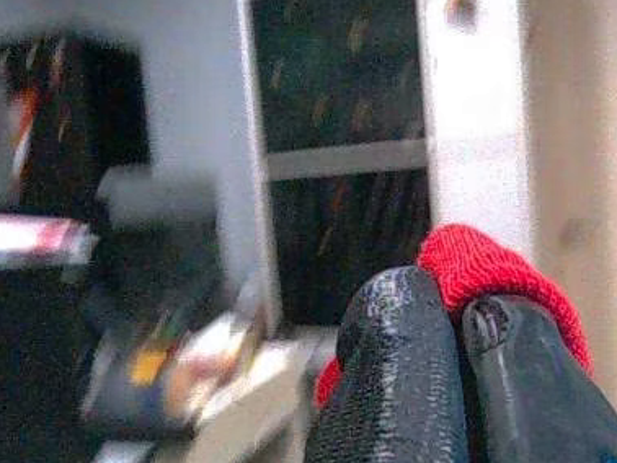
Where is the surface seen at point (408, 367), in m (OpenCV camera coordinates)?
(0.010, 0.014, 0.066)

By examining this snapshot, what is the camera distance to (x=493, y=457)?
0.061 m

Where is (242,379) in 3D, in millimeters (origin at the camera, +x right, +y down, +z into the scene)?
(-132, 301, 1368)

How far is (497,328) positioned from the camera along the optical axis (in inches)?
2.93

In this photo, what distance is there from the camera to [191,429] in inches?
41.98

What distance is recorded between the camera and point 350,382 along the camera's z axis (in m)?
0.068

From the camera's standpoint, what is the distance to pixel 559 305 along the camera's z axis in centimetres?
8.3

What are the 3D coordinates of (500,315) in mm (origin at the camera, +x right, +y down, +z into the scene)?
(23, 10, 77)

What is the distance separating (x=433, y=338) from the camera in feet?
0.234

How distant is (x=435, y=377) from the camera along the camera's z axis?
0.065m

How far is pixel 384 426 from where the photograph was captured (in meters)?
0.059

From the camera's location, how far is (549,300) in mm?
82
